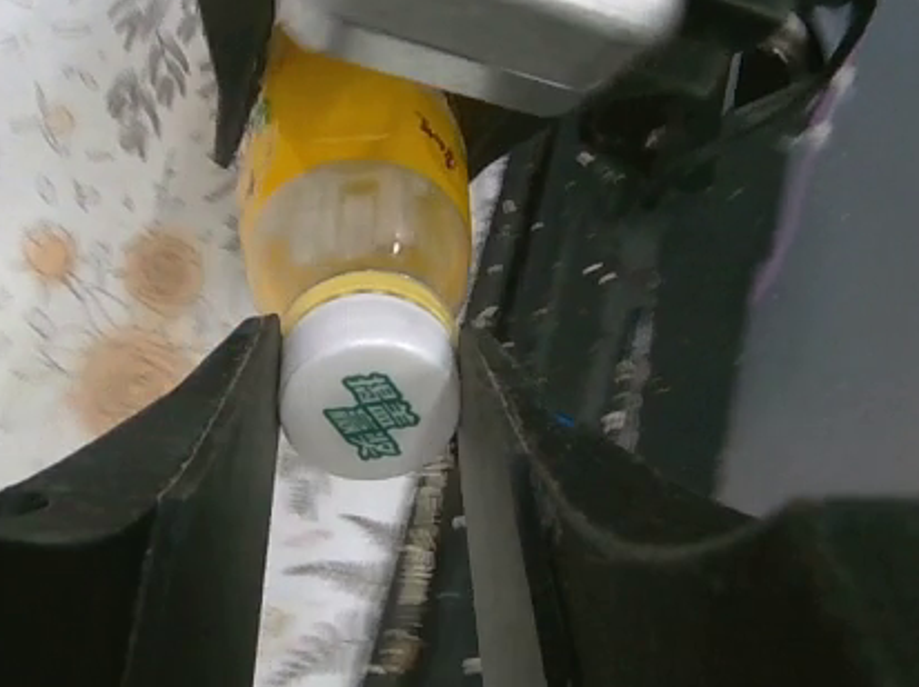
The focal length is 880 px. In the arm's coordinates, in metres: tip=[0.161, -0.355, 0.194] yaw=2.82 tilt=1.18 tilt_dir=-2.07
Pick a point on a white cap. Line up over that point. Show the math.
White cap: at (368, 396)
Going straight down, the gripper lands at: (370, 344)
Gap right in the picture ≈ -0.004 m
Gap up in the picture ≈ -0.010 m
Picture right, in the arm's axes = (cos(yaw), sin(yaw)) = (cos(2.82), sin(2.82)) = (-0.949, 0.316)
Picture up, in the arm's axes = (-sin(yaw), cos(yaw)) = (-0.316, -0.949)
Move = gap right · picture right + gap up · picture up = -0.004 · (-0.949, 0.316) + (-0.010) · (-0.316, -0.949) = (0.007, 0.008) m
Target = tip + move = (0.161, -0.355) + (0.007, 0.008) = (0.168, -0.347) m
Distance to move = √(0.007² + 0.008²) = 0.011 m
Lined up to begin with (within 0.02 m)? 0.011 < 0.02, so yes
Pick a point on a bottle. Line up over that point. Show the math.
Bottle: at (354, 185)
Going straight down, the gripper lands at: (370, 344)
Gap right in the picture ≈ 0.002 m
Gap up in the picture ≈ 0.032 m
Picture right, in the arm's axes = (cos(yaw), sin(yaw)) = (cos(2.82), sin(2.82)) = (-0.949, 0.316)
Picture up, in the arm's axes = (-sin(yaw), cos(yaw)) = (-0.316, -0.949)
Move = gap right · picture right + gap up · picture up = 0.002 · (-0.949, 0.316) + 0.032 · (-0.316, -0.949) = (-0.012, -0.030) m
Target = tip + move = (0.161, -0.355) + (-0.012, -0.030) = (0.149, -0.385) m
Distance to move = √((-0.012)² + (-0.030)²) = 0.032 m
Lined up to begin with (within 0.02 m)? 0.032 ≥ 0.02, so no
